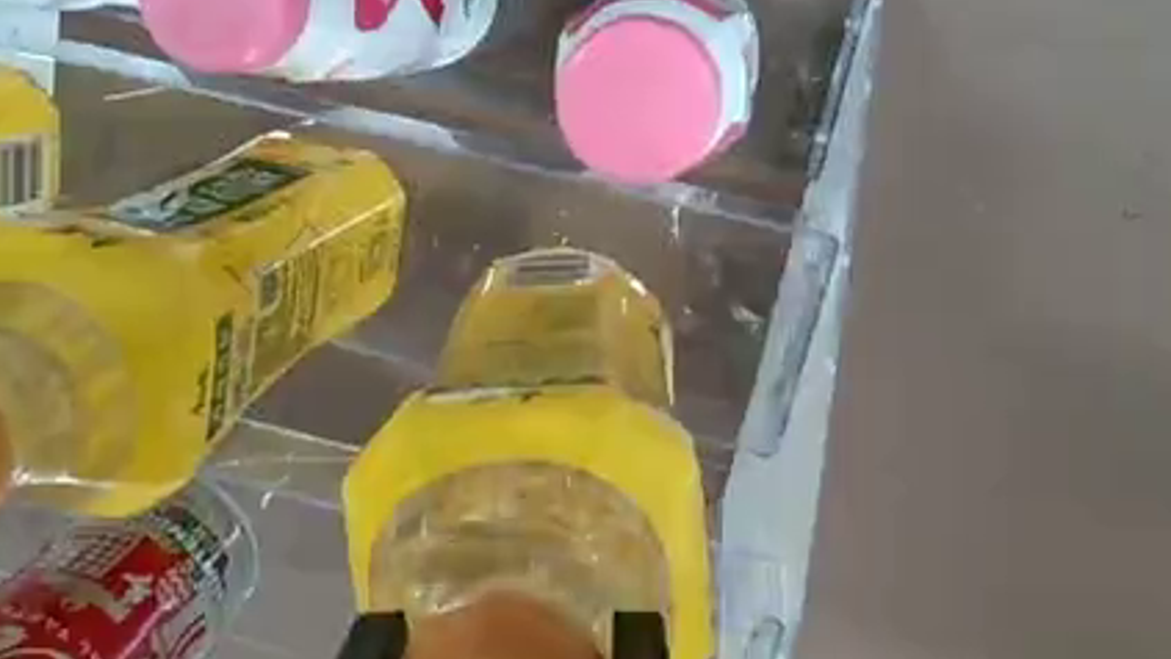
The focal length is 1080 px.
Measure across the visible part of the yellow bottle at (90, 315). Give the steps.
Real size: about 6.7 cm
Opposite edges: (56, 210), (151, 502)
Apparent size = sqrt((151 - 56)^2 + (502 - 210)^2) = 307 px
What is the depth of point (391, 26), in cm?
32.4
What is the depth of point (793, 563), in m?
0.296
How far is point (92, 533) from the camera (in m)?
0.277
